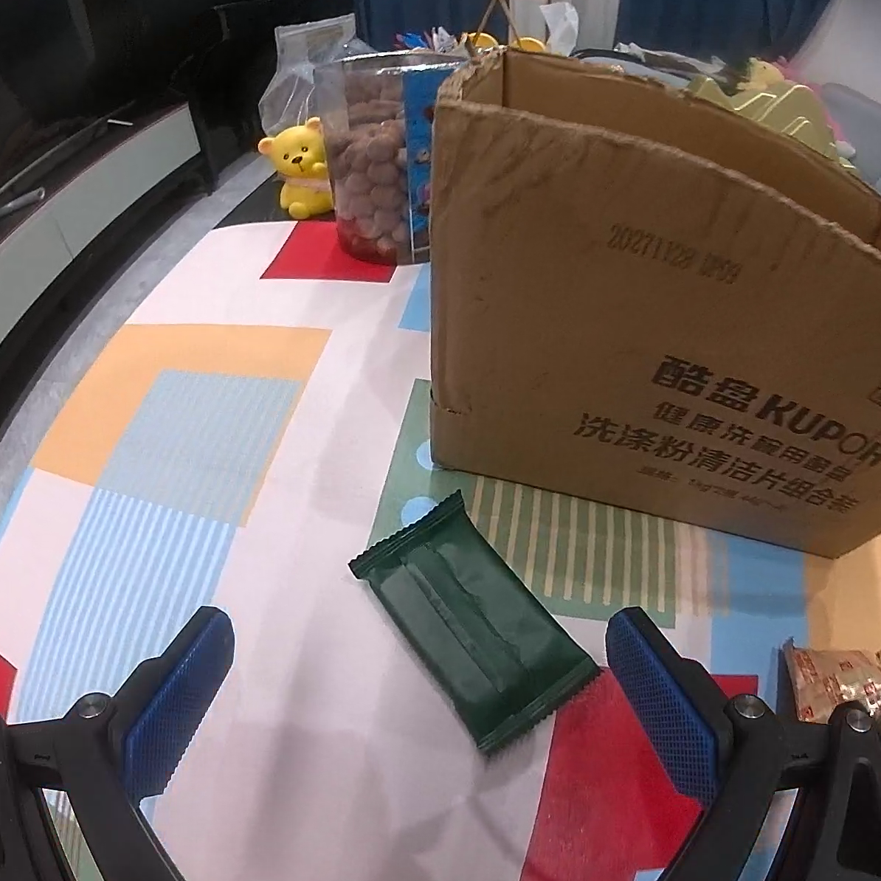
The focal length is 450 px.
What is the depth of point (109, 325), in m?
0.936
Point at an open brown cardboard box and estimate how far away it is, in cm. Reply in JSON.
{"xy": [684, 313], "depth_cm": 9.4}
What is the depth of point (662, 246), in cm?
8.1
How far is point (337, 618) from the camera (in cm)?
17.1
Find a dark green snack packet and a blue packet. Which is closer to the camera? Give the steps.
Dark green snack packet: pixel (481, 630), depth ≈ 15.9 cm
Blue packet: pixel (418, 165), depth ≈ 22.1 cm
Depths: 15.9 < 22.1
Answer: dark green snack packet
